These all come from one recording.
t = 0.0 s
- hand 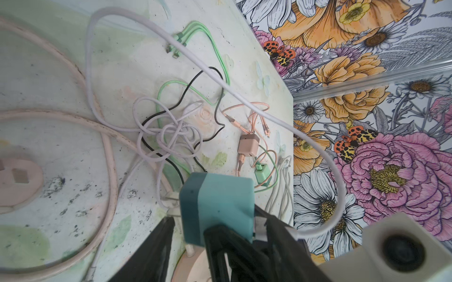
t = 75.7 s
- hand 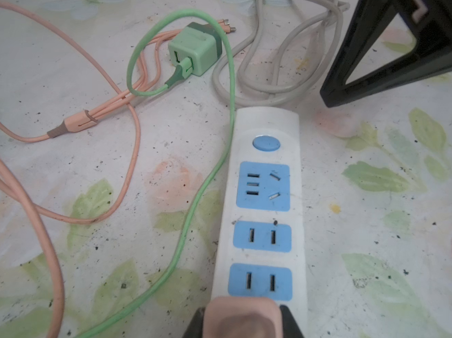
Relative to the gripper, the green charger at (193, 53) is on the left.
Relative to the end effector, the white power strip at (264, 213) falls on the right.
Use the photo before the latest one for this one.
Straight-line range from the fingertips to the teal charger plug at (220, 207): 1.1 centimeters.
